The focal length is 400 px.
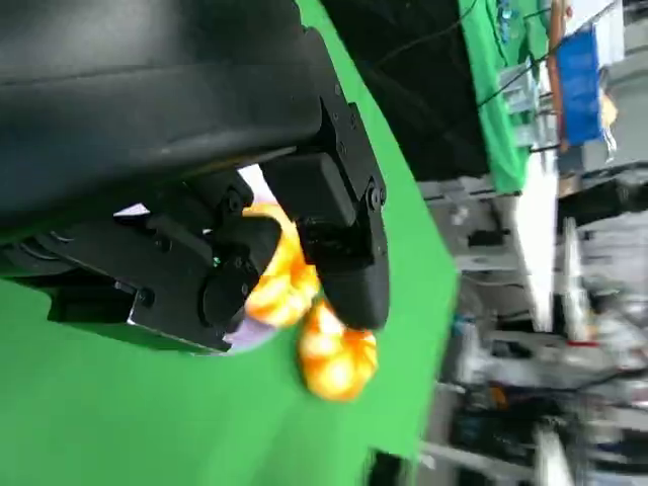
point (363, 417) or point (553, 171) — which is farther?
point (553, 171)

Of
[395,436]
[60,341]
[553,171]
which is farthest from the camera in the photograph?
[553,171]

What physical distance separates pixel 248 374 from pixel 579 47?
3.140 ft

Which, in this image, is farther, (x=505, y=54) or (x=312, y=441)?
(x=505, y=54)

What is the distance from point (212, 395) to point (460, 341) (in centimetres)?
231.0

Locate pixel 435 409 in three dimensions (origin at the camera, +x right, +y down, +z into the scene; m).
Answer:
(0.580, 0.903, 2.164)

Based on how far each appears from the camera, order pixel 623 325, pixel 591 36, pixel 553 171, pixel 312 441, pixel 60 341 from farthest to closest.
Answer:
pixel 623 325, pixel 553 171, pixel 591 36, pixel 312 441, pixel 60 341

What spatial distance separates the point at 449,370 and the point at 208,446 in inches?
86.77

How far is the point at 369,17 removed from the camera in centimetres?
81.6

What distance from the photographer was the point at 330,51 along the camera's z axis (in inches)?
19.65

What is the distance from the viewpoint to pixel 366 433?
1.590 feet

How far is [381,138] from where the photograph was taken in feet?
1.929

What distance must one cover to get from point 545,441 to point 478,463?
20.41 inches

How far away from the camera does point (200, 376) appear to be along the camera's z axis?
0.311m

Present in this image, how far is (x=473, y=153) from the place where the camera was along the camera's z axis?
98.3 centimetres

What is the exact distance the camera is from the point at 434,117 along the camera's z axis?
956 millimetres

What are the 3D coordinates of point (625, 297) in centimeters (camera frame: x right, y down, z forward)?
(163.9, 29.3, 218.5)

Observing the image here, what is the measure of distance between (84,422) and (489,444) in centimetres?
241.2

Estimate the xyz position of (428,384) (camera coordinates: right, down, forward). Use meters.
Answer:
(0.160, 0.226, 0.642)

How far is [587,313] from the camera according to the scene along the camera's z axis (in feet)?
7.330

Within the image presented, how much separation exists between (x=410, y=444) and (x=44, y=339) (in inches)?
19.92

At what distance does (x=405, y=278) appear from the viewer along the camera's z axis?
24.09 inches

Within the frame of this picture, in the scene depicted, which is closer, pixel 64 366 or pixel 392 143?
pixel 64 366
